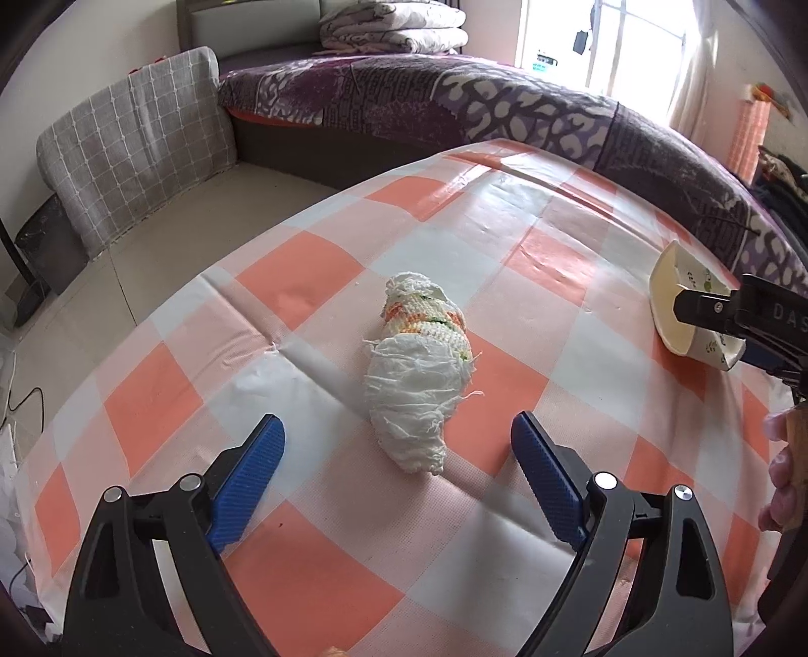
What's the crumpled white tissue wad @ <416, 374>'s width (metres)? 0.036 m.
What's the camera's distance to the purple patterned blanket @ <454, 96> (metres)? 0.389 m.
Need the farther of the crumpled white tissue wad @ <416, 374> and the checked tablecloth @ <313, 282> from the camera. The checked tablecloth.
